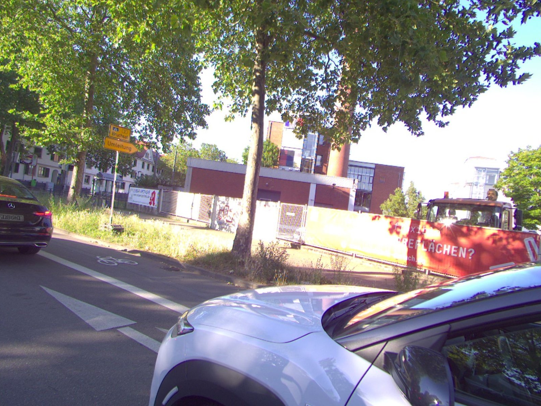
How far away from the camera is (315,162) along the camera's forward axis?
63240mm

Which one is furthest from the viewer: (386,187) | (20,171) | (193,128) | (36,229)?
(386,187)

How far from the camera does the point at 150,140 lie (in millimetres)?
19833

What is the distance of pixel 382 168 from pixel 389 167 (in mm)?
1322

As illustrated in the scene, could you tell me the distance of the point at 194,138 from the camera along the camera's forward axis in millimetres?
18629

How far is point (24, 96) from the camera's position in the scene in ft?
104

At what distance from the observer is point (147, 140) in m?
19.8

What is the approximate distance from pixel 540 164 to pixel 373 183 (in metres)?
38.5

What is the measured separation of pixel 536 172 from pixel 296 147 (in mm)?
34622

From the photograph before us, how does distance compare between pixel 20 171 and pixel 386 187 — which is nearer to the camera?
pixel 20 171

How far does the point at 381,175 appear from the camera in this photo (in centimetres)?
6252

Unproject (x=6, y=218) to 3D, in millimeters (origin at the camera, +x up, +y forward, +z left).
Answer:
(-247, 5566, 4420)

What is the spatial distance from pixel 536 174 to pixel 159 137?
26.1 meters

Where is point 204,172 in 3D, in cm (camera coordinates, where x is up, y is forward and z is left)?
(259, 2987, 591)

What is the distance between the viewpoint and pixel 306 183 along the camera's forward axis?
29.5 meters

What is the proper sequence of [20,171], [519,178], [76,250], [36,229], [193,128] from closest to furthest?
[36,229] < [76,250] < [193,128] < [519,178] < [20,171]

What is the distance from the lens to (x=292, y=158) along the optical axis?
54.5m

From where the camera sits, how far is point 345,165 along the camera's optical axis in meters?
54.9

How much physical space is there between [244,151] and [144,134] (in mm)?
34884

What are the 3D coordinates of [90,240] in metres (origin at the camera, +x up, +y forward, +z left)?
(-1.06, 9.80, 5.29)

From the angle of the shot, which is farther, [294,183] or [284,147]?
[284,147]

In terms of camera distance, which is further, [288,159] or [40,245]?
[288,159]

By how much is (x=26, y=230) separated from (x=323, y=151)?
5987 cm
